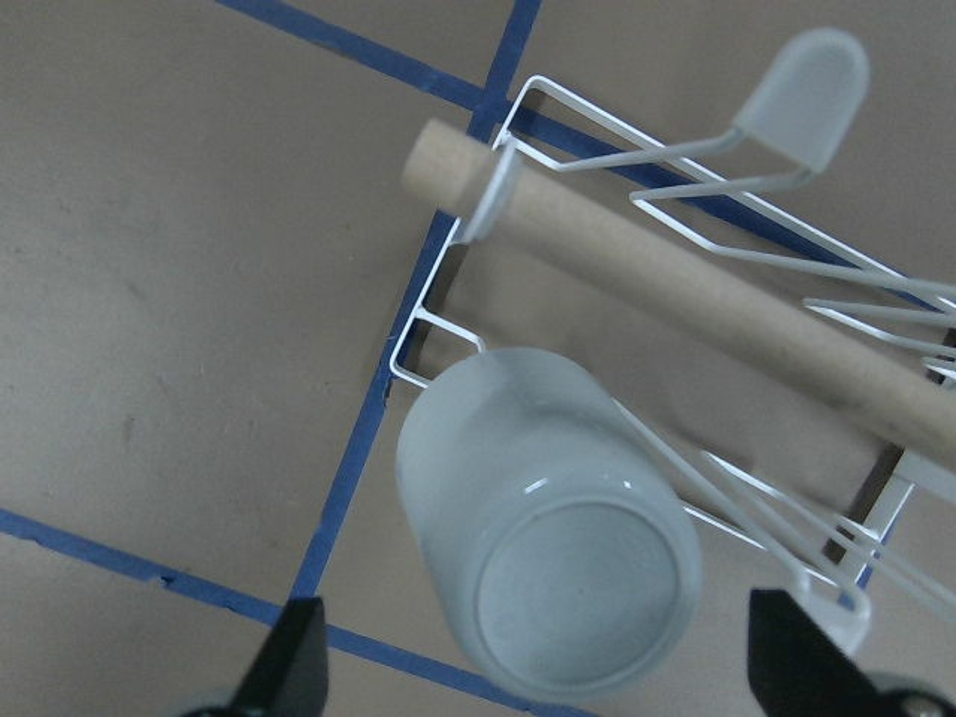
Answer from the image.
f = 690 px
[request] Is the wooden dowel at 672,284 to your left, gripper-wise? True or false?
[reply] false
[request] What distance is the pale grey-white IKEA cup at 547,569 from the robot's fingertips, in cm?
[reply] My estimate: 2.4 centimetres.
